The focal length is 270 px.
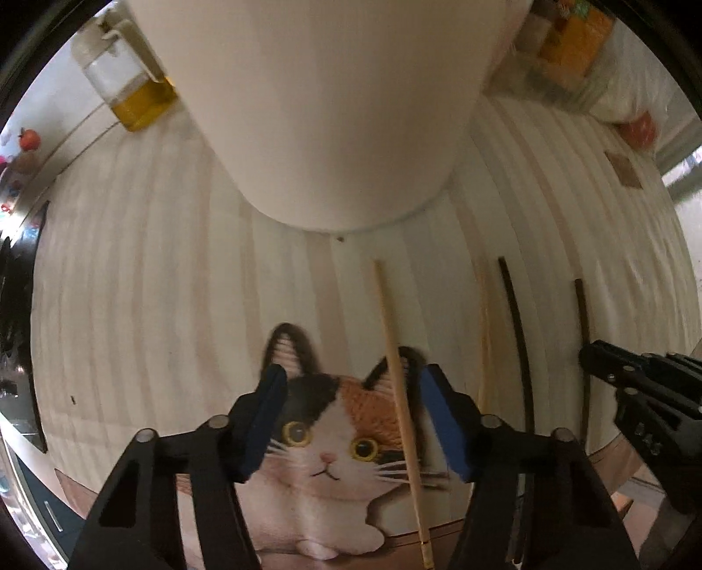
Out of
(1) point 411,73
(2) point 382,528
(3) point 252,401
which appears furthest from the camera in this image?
(2) point 382,528

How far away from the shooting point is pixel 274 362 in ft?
0.480

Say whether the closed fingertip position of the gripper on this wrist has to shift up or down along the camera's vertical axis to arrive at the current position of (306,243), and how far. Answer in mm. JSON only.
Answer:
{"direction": "up", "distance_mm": 68}

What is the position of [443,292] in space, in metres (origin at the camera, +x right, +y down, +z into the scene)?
(0.051, -0.004, 0.151)

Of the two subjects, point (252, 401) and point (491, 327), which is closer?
point (252, 401)

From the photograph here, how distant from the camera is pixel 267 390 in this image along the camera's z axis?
0.089m

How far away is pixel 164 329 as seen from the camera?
5.95 inches

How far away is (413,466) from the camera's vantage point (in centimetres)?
13.4

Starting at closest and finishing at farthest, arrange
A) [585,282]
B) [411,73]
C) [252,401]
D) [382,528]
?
[411,73] → [252,401] → [382,528] → [585,282]

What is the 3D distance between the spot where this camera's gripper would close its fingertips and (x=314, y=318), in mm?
38

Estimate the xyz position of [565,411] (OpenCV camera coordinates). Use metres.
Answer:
(0.149, 0.080, 0.134)

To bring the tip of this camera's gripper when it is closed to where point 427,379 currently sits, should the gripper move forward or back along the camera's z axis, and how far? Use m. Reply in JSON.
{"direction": "back", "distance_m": 0.028}

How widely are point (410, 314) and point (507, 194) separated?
11.6 cm

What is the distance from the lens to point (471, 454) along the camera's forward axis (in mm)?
65

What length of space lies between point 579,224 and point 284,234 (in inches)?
8.96

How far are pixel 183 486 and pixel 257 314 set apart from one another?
0.480 feet

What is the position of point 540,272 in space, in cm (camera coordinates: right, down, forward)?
(12.6, -1.8, 15.1)

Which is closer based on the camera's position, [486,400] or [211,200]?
[486,400]

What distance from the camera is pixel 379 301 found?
0.495ft

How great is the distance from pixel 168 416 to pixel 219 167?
0.612 ft

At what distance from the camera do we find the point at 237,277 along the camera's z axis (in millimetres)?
155

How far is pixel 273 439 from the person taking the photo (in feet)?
0.454

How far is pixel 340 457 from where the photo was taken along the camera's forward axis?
13.6 cm

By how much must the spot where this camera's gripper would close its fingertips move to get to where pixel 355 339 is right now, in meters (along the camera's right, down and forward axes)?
(0.000, -0.012, 0.017)

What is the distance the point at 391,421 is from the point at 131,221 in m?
0.255

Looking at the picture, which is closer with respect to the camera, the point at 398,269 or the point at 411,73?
the point at 411,73

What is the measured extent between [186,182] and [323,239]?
130 millimetres
